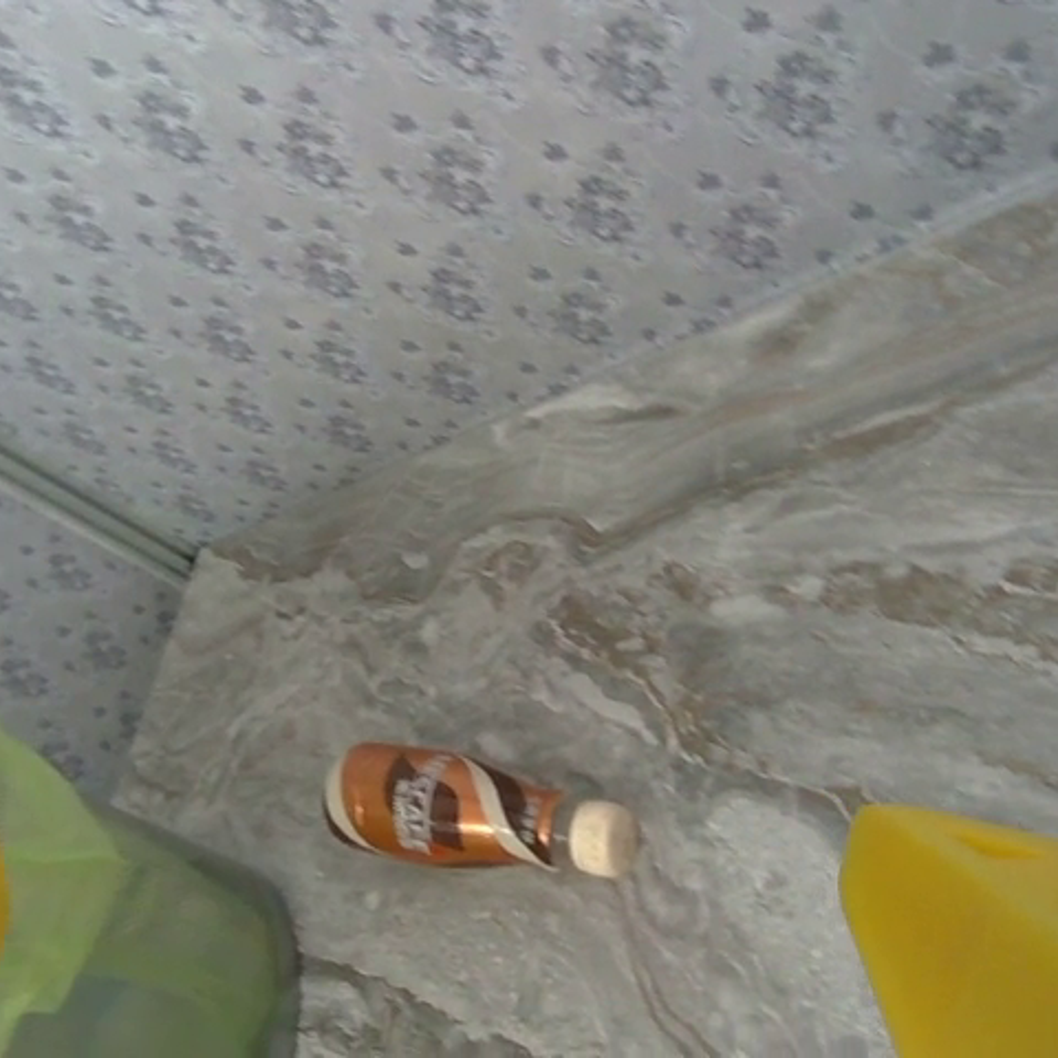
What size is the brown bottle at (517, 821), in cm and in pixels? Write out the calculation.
Physical size ~ 16.6 cm
Endpoints: (327, 790), (638, 841)
Apparent size = sqrt((638 - 327)**2 + (841 - 790)**2) = 315 px
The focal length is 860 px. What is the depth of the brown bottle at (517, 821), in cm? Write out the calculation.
Depth = focal length * physical size / apparent size = 860 * 16.6 / 315 = 45.3 cm
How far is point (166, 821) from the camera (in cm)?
68.5
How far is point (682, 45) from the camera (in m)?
0.419
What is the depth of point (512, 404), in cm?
65.8
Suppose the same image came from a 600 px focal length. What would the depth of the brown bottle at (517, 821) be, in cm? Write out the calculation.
Depth = focal length * physical size / apparent size = 600 * 16.6 / 315 = 31.6 cm
